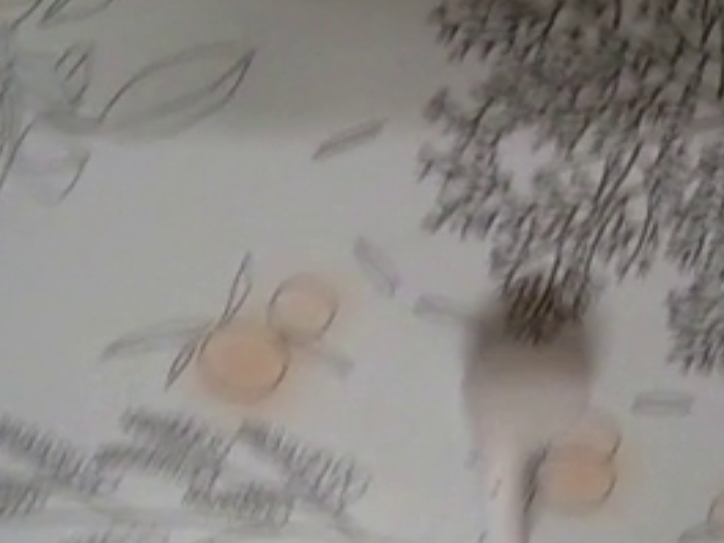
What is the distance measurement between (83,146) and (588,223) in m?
0.065

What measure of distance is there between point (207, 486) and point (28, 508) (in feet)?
0.085

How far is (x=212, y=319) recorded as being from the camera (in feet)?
0.473

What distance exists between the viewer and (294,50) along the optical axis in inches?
5.23

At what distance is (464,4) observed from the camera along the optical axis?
12.9 centimetres

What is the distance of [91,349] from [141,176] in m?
0.025

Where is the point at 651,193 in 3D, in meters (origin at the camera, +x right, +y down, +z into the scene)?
(0.037, -0.010, 0.134)

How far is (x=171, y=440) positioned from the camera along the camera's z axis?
15.0cm

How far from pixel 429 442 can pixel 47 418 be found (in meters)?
0.052

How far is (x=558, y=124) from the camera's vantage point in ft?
0.435

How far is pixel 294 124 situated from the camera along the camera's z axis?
136 mm

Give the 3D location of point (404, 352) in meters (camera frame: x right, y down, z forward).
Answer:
(0.006, 0.011, 0.144)

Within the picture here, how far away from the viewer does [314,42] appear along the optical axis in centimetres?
13.2

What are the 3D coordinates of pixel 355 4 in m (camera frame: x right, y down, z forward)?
(-0.001, -0.033, 0.130)

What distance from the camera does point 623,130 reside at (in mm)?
132

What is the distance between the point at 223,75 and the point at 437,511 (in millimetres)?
66

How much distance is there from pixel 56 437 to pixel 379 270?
0.169 feet

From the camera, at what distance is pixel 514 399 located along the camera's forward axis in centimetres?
14.4
